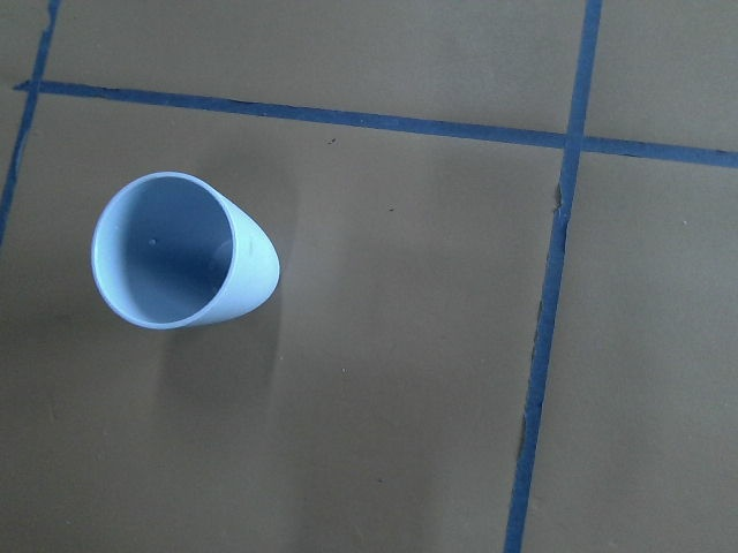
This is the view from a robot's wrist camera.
**Question:** In this picture, how far from the camera is the spot at pixel (x=587, y=399)?
[A] 62.8 cm [B] 17.0 cm [C] 32.7 cm
**Answer:** C

**Question:** If I'm looking through this camera, how far away is the spot at pixel (x=301, y=452)?
[A] 34.9 cm [B] 23.3 cm
**Answer:** A

**Question:** So how far is the spot at pixel (x=233, y=57) from the spot at pixel (x=301, y=452)?
[A] 58.7 cm [B] 40.7 cm [C] 84.8 cm [D] 28.2 cm
**Answer:** D

**Question:** The spot at pixel (x=487, y=127) to the spot at pixel (x=87, y=490), how far?
[A] 36.8 cm [B] 56.7 cm [C] 23.9 cm
**Answer:** A

**Question:** Guess how far the spot at pixel (x=487, y=127) is from the lens.
[A] 19.1 cm [B] 35.3 cm
**Answer:** B

